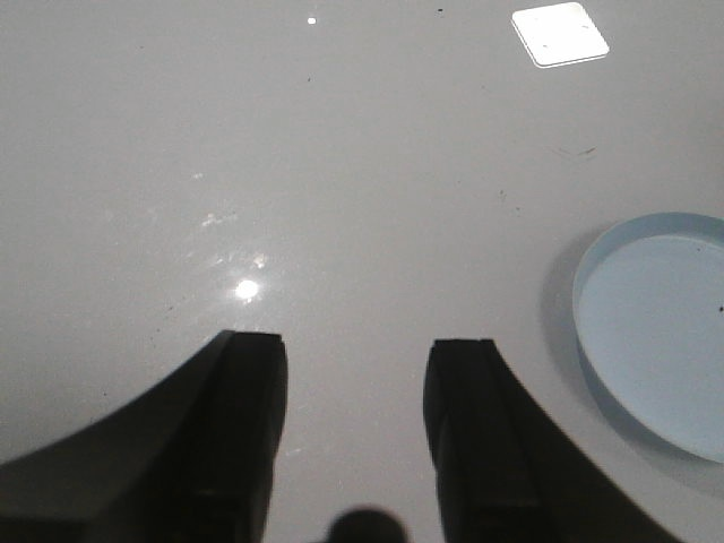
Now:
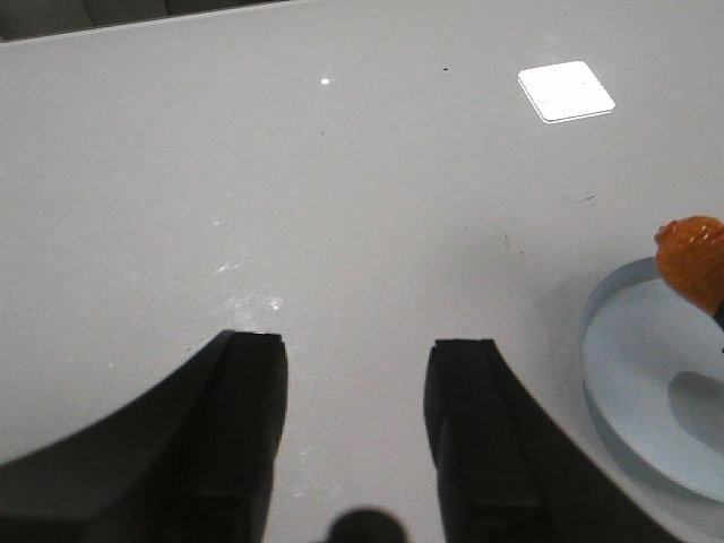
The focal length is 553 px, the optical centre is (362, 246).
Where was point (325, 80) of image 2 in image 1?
[311, 20]
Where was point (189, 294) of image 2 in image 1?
[169, 251]
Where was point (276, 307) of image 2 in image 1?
[261, 264]
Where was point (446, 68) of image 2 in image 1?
[440, 9]
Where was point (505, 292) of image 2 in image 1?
[500, 249]
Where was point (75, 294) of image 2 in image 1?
[47, 250]
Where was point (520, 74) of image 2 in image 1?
[514, 15]
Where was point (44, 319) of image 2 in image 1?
[15, 277]
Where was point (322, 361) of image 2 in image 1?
[311, 320]
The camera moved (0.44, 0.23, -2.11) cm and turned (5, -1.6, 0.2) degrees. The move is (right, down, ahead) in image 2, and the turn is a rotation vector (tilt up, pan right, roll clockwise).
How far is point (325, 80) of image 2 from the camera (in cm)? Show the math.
Match in image 1: (311, 20)
Lens distortion: small
Corrected for the turn = (311, 20) rotated by (-5, 1.6, -0.2) degrees = (327, 75)
Parallax in y = 75 - 80 = -5 px, too small to triangulate
Depth ≈ 62.0 cm
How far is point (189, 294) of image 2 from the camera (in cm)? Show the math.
Match in image 1: (169, 251)
Lens distortion: small
Corrected for the turn = (169, 251) rotated by (-5, 1.6, -0.2) degrees = (185, 300)
Parallax in y = 300 - 294 = 6 px, too small to triangulate
Depth ≈ 45.5 cm
